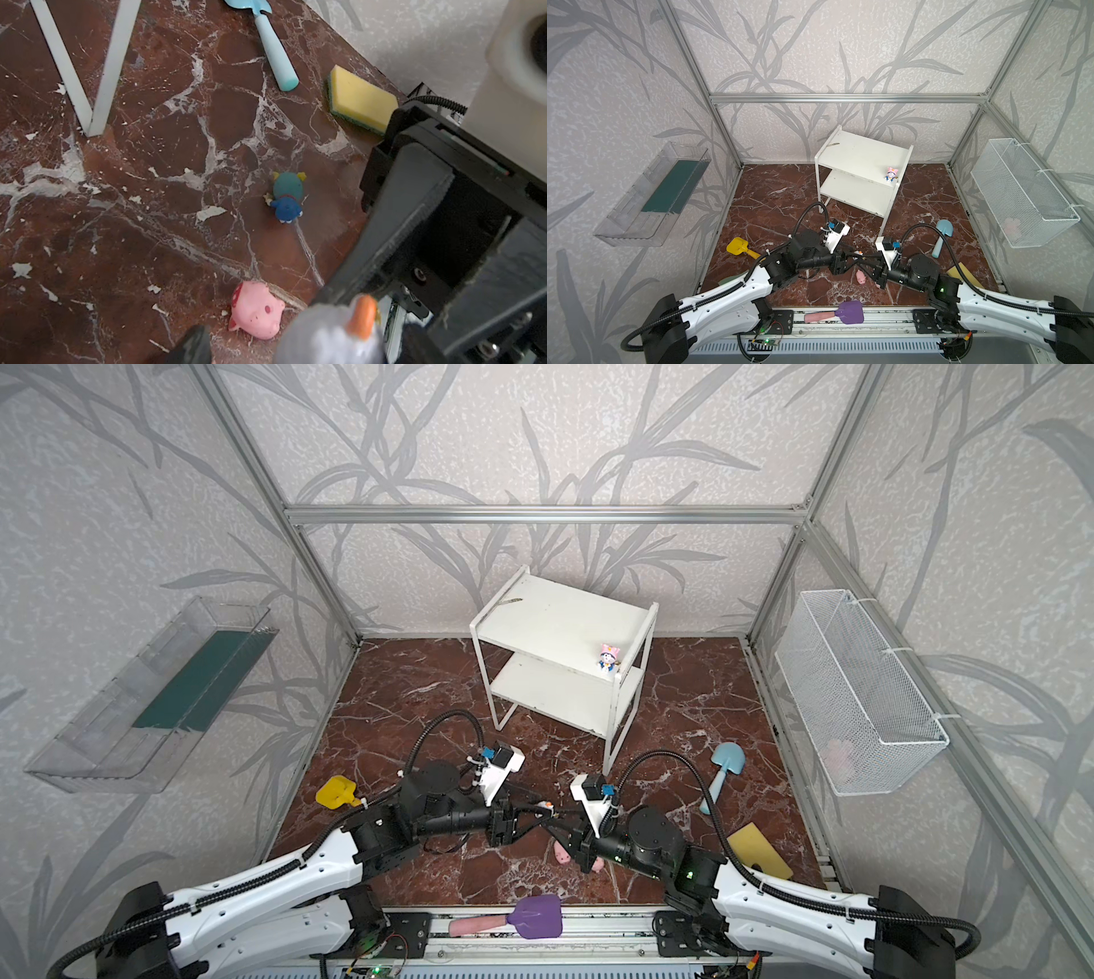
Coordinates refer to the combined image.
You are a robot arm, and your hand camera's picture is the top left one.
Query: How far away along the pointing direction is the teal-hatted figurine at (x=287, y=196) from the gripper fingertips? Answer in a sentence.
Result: It's 23.0 cm.
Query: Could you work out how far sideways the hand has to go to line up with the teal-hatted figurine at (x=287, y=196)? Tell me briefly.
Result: Estimate: 1.4 cm left.
